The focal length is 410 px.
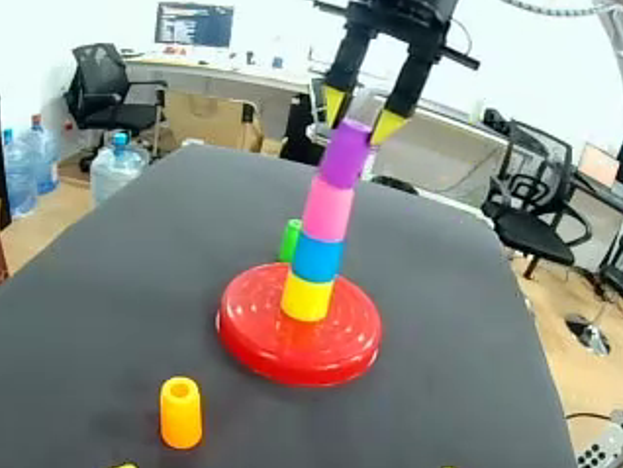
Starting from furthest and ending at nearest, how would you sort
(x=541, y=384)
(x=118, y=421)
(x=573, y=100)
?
(x=573, y=100) → (x=541, y=384) → (x=118, y=421)

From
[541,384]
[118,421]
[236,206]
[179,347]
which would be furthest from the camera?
[236,206]

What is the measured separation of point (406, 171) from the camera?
2.94 metres

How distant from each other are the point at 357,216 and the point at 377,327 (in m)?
0.34

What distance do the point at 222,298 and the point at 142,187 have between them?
0.37 meters

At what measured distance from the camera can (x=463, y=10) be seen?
243.4 centimetres

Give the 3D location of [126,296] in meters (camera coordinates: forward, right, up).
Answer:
(0.425, -0.207, -0.062)

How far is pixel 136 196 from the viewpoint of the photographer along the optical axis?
0.66m

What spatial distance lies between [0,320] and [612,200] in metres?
3.10

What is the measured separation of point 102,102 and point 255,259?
8.363 feet

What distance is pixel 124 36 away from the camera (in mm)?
2848

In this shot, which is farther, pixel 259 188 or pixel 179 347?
pixel 259 188

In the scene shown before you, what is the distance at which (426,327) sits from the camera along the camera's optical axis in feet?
1.57

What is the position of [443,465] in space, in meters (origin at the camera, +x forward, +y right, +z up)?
(0.301, 0.116, -0.194)

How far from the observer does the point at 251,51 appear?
2.83m

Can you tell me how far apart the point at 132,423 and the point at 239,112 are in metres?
2.18

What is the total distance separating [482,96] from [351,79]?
2757mm

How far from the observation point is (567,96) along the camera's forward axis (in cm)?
250.3

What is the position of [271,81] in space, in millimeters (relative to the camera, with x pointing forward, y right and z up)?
(2476, -247, 974)

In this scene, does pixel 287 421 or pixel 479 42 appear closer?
pixel 287 421

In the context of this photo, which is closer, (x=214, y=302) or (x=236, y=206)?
(x=214, y=302)

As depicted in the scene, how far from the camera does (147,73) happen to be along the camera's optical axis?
286.0 cm

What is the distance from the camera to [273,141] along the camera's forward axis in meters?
2.77
